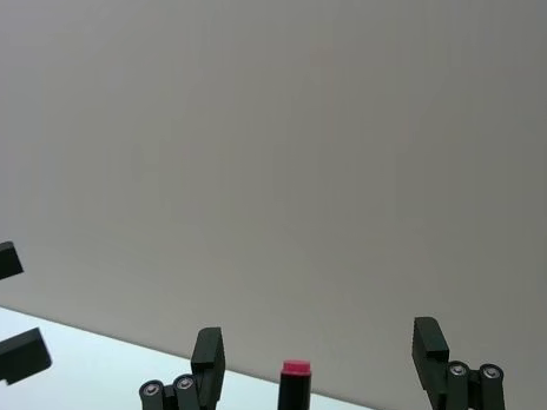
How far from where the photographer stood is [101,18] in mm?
396

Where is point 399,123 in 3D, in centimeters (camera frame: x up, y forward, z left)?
(5.4, 30.1, -8.3)

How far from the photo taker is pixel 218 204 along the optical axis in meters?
0.397

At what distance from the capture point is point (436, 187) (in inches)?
11.88

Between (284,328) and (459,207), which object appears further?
(284,328)

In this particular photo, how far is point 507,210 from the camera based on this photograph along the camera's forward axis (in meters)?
0.283

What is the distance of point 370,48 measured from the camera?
0.970 ft

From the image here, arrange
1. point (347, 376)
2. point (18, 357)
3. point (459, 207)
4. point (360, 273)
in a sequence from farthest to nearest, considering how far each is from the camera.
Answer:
point (347, 376), point (360, 273), point (459, 207), point (18, 357)

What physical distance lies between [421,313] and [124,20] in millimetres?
331

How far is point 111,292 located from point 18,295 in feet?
0.554

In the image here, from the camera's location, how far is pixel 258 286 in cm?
40.4

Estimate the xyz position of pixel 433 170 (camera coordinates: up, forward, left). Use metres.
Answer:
(0.023, 0.299, -0.105)

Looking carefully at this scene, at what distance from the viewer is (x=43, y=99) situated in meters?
0.460

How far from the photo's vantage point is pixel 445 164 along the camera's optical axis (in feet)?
0.966

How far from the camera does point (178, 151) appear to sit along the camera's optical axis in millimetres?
401

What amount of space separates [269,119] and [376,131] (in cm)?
8.3

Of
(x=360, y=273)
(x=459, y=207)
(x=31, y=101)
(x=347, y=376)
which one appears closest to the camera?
(x=459, y=207)

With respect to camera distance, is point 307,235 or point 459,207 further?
point 307,235

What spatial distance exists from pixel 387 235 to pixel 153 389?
223 millimetres

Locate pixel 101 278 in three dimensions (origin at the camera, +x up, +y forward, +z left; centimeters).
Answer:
(-7.8, 50.4, 18.0)

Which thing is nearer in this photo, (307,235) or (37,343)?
(37,343)

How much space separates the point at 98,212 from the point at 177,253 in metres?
0.099

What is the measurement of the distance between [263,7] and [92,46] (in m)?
0.172
